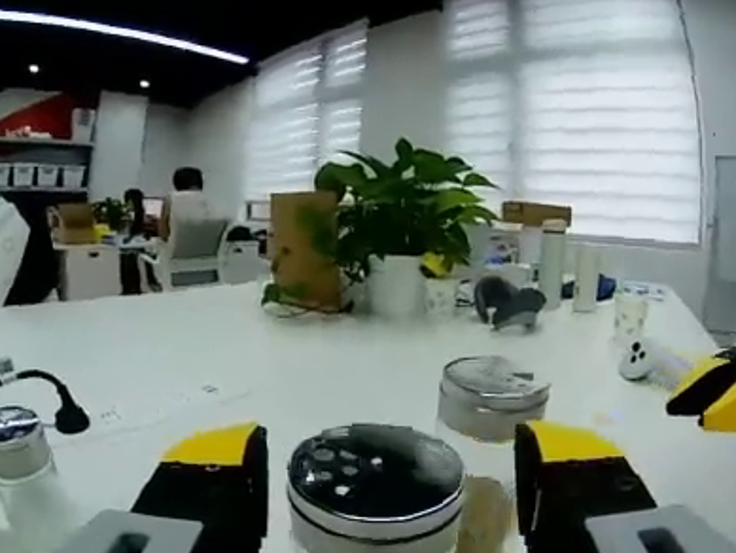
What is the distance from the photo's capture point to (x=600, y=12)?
1720 mm

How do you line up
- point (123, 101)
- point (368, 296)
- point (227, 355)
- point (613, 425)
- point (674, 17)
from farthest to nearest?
point (123, 101) > point (674, 17) > point (368, 296) > point (227, 355) > point (613, 425)

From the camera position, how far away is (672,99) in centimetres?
156.1

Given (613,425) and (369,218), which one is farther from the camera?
(369,218)

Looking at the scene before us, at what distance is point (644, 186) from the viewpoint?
1.765 m

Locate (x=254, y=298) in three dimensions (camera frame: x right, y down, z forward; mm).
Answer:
(-277, 55, 942)

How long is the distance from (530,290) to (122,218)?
2.883 m

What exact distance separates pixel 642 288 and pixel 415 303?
3.297ft

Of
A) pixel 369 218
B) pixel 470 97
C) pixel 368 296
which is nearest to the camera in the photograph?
pixel 369 218

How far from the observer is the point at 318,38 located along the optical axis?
331.5 centimetres

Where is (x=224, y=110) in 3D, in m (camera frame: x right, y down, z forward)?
(-1.812, -2.011, 4.393)

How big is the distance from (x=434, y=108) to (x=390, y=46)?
2.395 feet

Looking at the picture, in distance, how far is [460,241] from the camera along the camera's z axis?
81.0 centimetres

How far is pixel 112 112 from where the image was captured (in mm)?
3931

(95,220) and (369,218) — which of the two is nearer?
(369,218)

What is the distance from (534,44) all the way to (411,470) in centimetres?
266.8

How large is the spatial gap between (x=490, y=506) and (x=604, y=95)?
2.398 metres

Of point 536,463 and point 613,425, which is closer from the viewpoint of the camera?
point 536,463

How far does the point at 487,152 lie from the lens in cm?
235.5

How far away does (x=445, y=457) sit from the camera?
112 mm

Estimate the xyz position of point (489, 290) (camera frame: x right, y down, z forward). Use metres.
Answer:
(0.253, 0.031, 0.808)

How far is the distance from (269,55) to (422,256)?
394.6 centimetres

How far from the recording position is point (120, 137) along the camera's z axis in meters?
4.068
